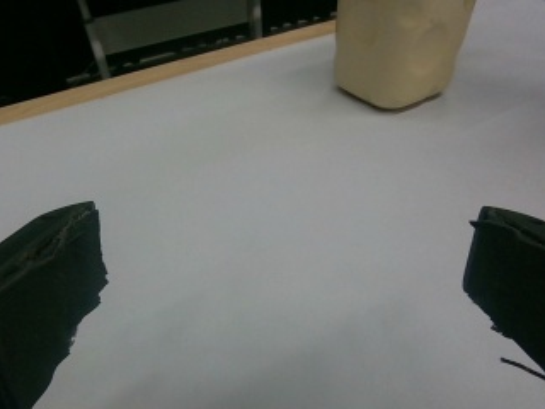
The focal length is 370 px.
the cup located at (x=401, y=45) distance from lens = 28 centimetres
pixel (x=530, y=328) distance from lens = 8 centimetres
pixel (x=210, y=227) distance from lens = 22 centimetres
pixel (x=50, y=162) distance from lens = 28 centimetres
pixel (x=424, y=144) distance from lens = 28 centimetres
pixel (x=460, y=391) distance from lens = 15 centimetres
